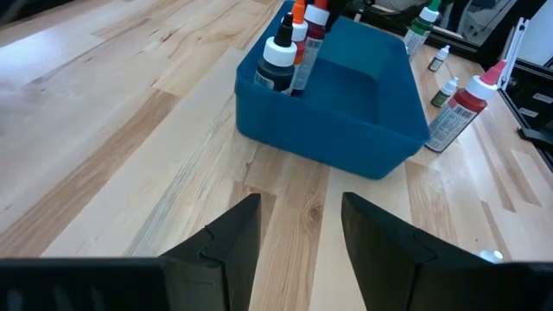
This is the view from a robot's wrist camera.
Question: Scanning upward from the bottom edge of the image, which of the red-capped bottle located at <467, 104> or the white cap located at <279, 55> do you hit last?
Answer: the white cap

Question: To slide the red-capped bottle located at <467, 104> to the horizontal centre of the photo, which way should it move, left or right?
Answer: left

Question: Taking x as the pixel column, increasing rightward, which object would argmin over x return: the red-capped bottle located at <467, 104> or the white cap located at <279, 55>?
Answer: the white cap

